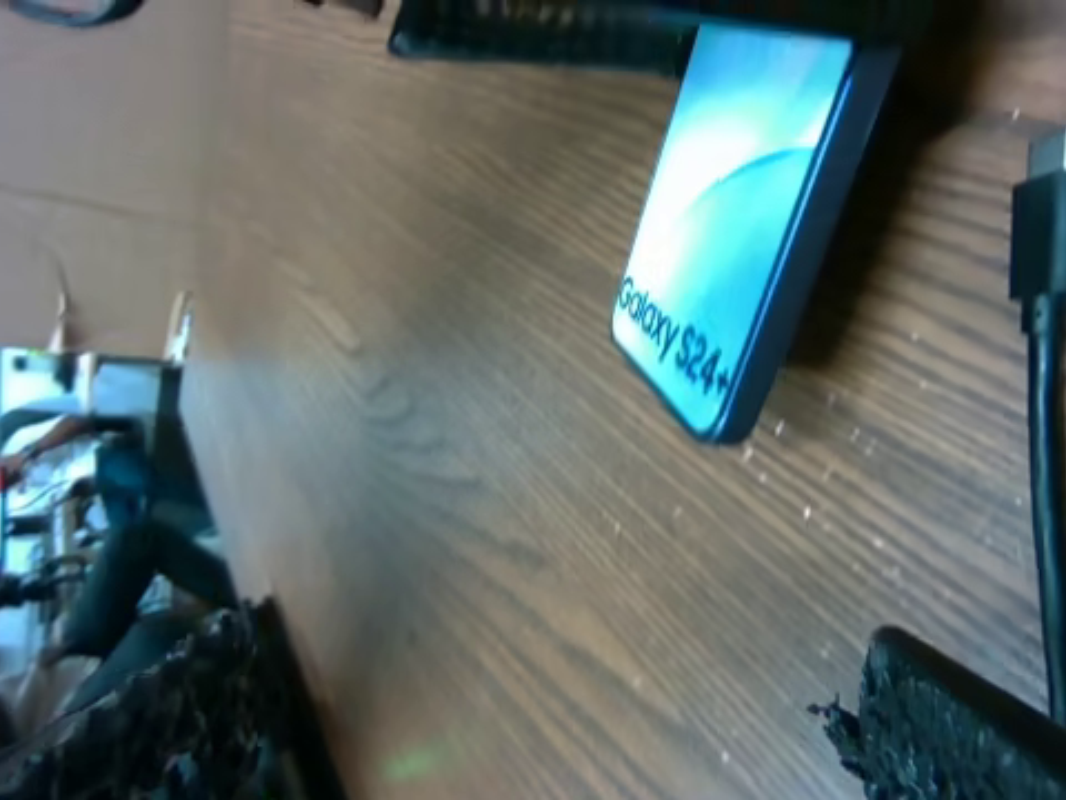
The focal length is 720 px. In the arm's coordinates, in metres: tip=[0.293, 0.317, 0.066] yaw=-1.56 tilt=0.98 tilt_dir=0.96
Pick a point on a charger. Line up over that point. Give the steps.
Charger: pixel (1047, 201)
Where the gripper would land: (869, 593)
Error right in the image ~ 0.037 m
Error up in the image ~ 0.070 m
Image right, in the arm's axes = (cos(yaw), sin(yaw)) = (cos(-1.56), sin(-1.56)) = (0.011, -1.000)
Image up, in the arm's axes = (-sin(yaw), cos(yaw)) = (1.000, 0.011)
Move = error right * image right + error up * image up = 0.037 * (0.011, -1.000) + 0.070 * (1.000, 0.011) = (0.070, -0.036) m
Goal = tip + move = (0.293, 0.317) + (0.070, -0.036) = (0.363, 0.281) m
Length of the move = sqrt(0.070**2 + (-0.036)**2) = 0.079 m
Lined up before the move (within 0.02 m)? 0.079 >= 0.02, so no
